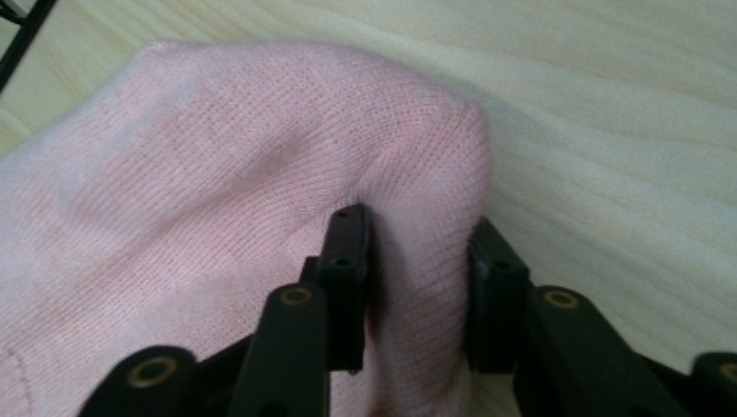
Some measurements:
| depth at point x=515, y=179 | 4.5 in |
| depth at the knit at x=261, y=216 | 3.8 in |
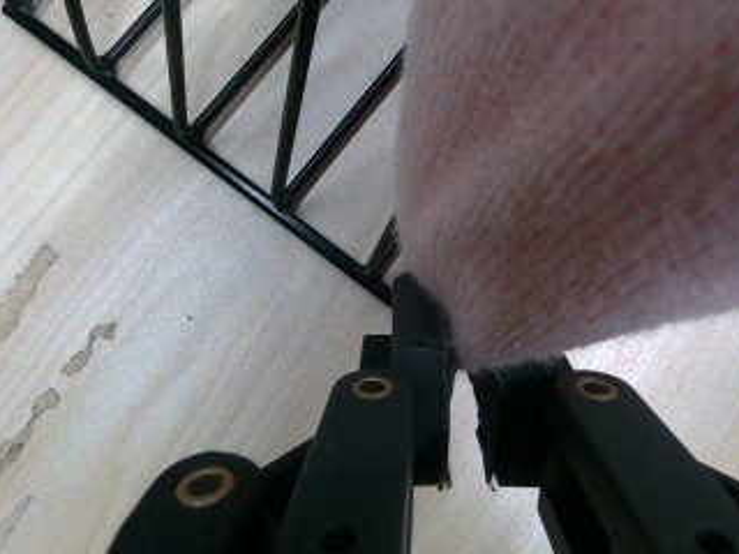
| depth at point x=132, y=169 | 5.8 in |
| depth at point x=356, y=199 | 5.7 in |
